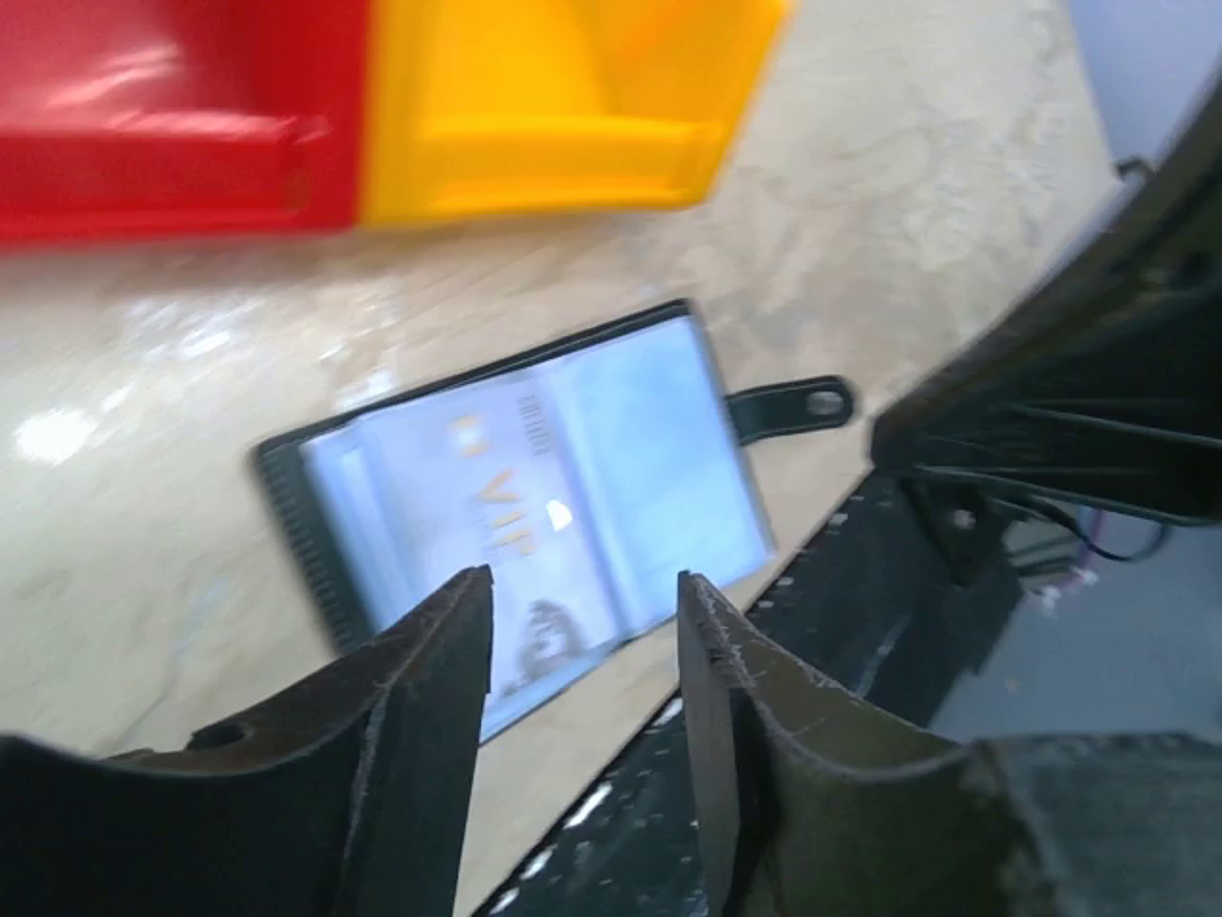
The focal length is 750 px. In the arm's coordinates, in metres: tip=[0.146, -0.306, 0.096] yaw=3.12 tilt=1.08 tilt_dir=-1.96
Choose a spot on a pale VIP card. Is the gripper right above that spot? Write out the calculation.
Pale VIP card: at (468, 459)
Spot straight below the gripper: (431, 577)
Offset right in the picture ≈ 0.006 m
Offset up in the picture ≈ 0.034 m
Picture right, in the arm's axes = (cos(yaw), sin(yaw)) = (cos(3.12), sin(3.12)) = (-1.000, 0.022)
Picture up, in the arm's axes = (-sin(yaw), cos(yaw)) = (-0.022, -1.000)
Move = offset right × picture right + offset up × picture up = 0.006 × (-1.000, 0.022) + 0.034 × (-0.022, -1.000) = (-0.007, -0.034) m
New position = tip + move = (0.146, -0.306) + (-0.007, -0.034) = (0.139, -0.340) m
Distance to move = √((-0.007)² + (-0.034)²) = 0.035 m
Lined up (within 0.02 m)? 0.035 ≥ 0.02, so no
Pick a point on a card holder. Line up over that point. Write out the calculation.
Card holder: at (575, 463)
Spot straight below the gripper: (431, 577)
Offset right in the picture ≈ 0.042 m
Offset up in the picture ≈ 0.036 m
Picture right, in the arm's axes = (cos(yaw), sin(yaw)) = (cos(3.12), sin(3.12)) = (-1.000, 0.022)
Picture up, in the arm's axes = (-sin(yaw), cos(yaw)) = (-0.022, -1.000)
Move = offset right × picture right + offset up × picture up = 0.042 × (-1.000, 0.022) + 0.036 × (-0.022, -1.000) = (-0.043, -0.035) m
New position = tip + move = (0.146, -0.306) + (-0.043, -0.035) = (0.103, -0.341) m
Distance to move = √((-0.043)² + (-0.035)²) = 0.055 m
Already lined up (within 0.02 m)? 0.055 ≥ 0.02, so no
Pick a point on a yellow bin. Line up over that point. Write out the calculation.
Yellow bin: at (468, 96)
Spot straight below the gripper: (431, 577)
Offset right in the picture ≈ 0.003 m
Offset up in the picture ≈ 0.149 m
Picture right, in the arm's axes = (cos(yaw), sin(yaw)) = (cos(3.12), sin(3.12)) = (-1.000, 0.022)
Picture up, in the arm's axes = (-sin(yaw), cos(yaw)) = (-0.022, -1.000)
Move = offset right × picture right + offset up × picture up = 0.003 × (-1.000, 0.022) + 0.149 × (-0.022, -1.000) = (-0.006, -0.149) m
New position = tip + move = (0.146, -0.306) + (-0.006, -0.149) = (0.140, -0.455) m
Distance to move = √((-0.006)² + (-0.149)²) = 0.149 m
Already lined up (within 0.02 m)? 0.149 ≥ 0.02, so no
